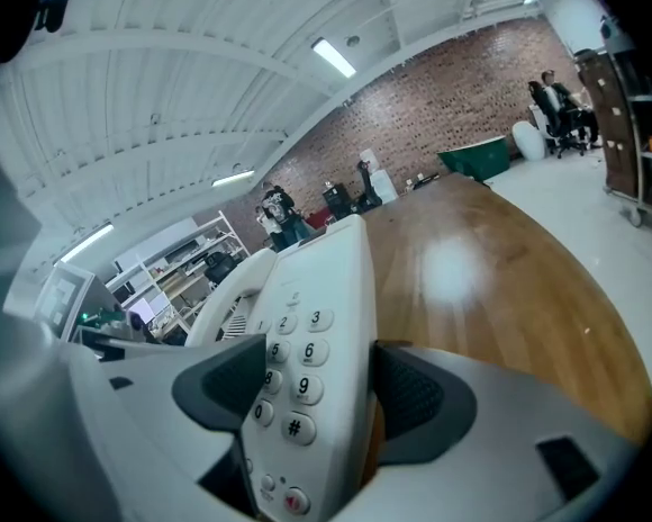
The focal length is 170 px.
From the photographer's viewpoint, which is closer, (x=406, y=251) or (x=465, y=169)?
(x=406, y=251)

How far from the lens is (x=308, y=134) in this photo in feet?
10.61

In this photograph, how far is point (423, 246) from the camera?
0.28m

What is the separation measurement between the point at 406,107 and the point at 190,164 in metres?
4.08

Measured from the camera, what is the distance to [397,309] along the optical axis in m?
0.20

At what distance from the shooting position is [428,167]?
8.617ft

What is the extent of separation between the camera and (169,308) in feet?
5.86

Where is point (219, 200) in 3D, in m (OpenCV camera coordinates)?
(-2.810, -1.585, 3.874)

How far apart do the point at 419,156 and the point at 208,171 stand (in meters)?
4.34

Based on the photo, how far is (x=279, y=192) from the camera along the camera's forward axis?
2.40 meters

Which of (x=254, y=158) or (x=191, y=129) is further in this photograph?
(x=254, y=158)

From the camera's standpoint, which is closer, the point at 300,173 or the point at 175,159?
the point at 175,159

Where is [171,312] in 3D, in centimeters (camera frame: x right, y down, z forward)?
(-207.6, 71.2, 175.3)

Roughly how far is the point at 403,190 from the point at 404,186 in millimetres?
93

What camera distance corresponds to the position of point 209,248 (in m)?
3.19

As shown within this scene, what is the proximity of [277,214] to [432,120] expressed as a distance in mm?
3137

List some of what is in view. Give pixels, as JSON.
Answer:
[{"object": "keypad", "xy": [297, 380]}]

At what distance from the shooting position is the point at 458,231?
24.7 cm
